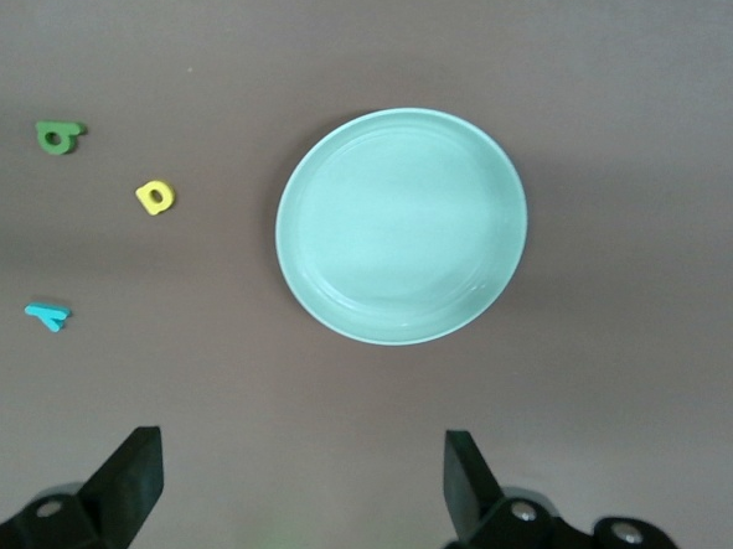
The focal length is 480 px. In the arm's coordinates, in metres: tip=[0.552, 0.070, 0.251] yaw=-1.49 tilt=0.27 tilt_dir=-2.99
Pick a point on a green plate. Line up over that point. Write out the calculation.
Green plate: at (401, 223)
Where the gripper would land: (316, 225)
Gap right in the picture ≈ 0.070 m
Gap up in the picture ≈ -0.001 m
Picture right, in the arm's axes = (cos(yaw), sin(yaw)) = (cos(-1.49), sin(-1.49)) = (0.081, -0.997)
Picture up, in the arm's axes = (-sin(yaw), cos(yaw)) = (0.997, 0.081)
Move = gap right × picture right + gap up × picture up = 0.070 × (0.081, -0.997) + (-0.001) × (0.997, 0.081) = (0.005, -0.070) m
New position = tip + move = (0.552, 0.070) + (0.005, -0.070) = (0.557, 0.000) m
Length of the move = √(0.005² + (-0.070)²) = 0.070 m
Lined up before moving (within 0.02 m)? 0.070 ≥ 0.02, so no
